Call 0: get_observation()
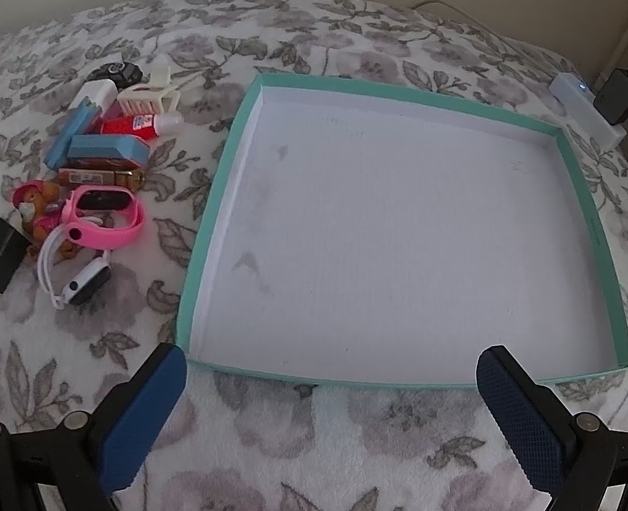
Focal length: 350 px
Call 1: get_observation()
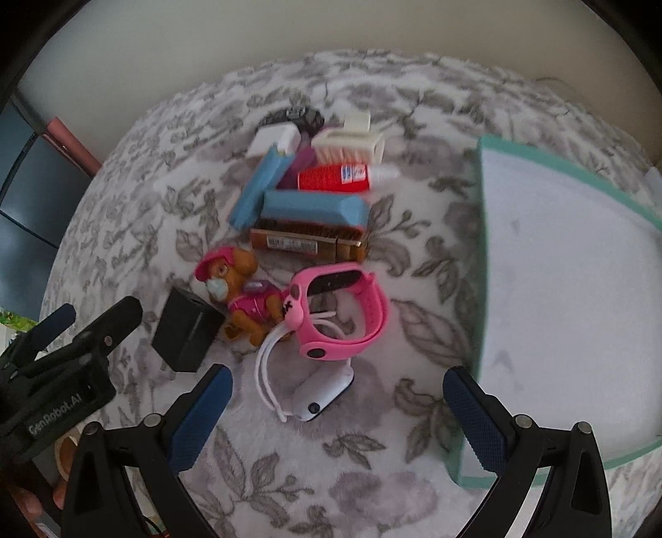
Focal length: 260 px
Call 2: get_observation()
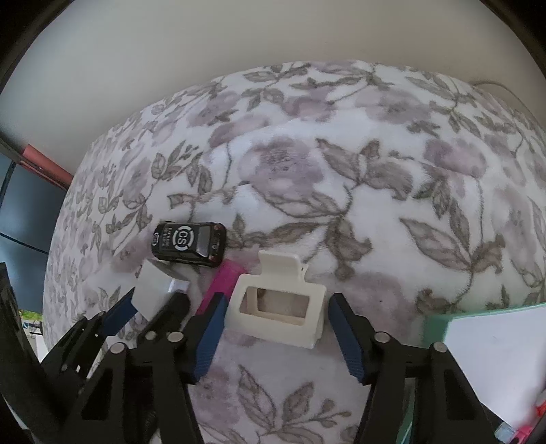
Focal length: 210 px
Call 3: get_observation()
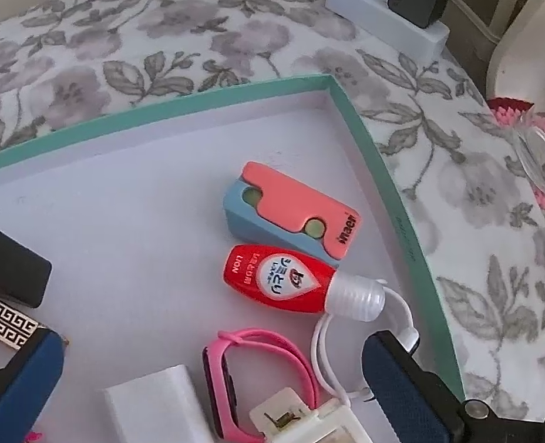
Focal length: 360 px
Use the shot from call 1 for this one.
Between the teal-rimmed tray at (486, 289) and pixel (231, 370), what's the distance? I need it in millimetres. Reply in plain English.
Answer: About 168 millimeters.
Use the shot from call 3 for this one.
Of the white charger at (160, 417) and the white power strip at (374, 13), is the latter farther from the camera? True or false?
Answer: True
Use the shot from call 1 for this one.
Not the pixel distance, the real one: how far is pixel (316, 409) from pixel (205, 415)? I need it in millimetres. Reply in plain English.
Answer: Best guess: 57 millimeters.
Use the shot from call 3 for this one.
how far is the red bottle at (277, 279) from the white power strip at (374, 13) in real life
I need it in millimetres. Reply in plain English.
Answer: ~254 millimeters
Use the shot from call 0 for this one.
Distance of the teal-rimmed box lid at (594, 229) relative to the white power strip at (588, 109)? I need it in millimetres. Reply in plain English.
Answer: That's roughly 205 millimeters.
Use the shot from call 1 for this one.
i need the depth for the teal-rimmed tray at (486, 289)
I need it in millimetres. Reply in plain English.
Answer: 116 millimeters from the camera.
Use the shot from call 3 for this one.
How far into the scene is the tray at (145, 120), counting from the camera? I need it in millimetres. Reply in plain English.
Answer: The camera is 209 millimeters from the tray at (145, 120).
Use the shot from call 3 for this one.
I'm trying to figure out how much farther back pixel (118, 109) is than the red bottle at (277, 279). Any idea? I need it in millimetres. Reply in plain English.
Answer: Estimated 79 millimeters.
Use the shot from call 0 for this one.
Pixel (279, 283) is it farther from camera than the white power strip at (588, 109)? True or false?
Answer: False
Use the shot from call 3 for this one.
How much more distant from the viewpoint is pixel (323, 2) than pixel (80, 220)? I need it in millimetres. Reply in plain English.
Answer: The gap is 114 millimeters.
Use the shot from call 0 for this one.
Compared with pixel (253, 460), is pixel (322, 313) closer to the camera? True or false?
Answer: False
